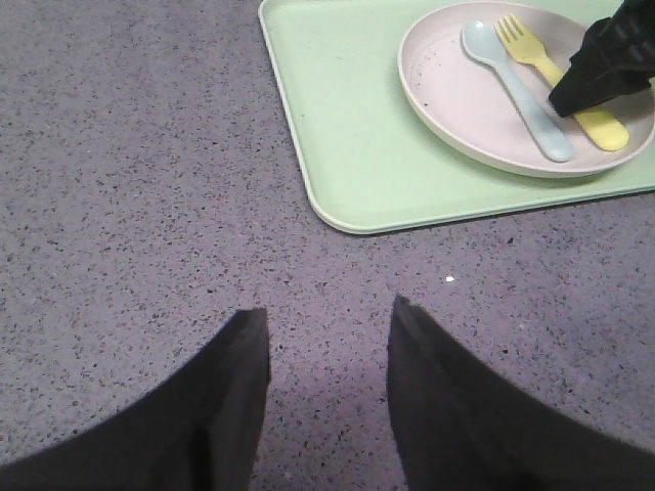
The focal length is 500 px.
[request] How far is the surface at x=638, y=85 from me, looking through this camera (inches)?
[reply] Measured from the camera, the surface at x=638, y=85 is 12.7 in away.
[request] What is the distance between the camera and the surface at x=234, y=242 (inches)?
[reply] From the viewpoint of this photo, the surface at x=234, y=242 is 12.2 in away.
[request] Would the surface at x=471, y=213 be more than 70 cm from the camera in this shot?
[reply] no
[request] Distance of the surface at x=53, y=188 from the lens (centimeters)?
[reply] The z-distance from the camera to the surface at x=53, y=188 is 32.3 cm.
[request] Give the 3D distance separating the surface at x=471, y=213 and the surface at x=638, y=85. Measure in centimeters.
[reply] Going straight from the surface at x=471, y=213 to the surface at x=638, y=85 covers 13.3 cm.
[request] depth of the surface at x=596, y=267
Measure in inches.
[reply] From the lens, the surface at x=596, y=267 is about 12.7 in away.
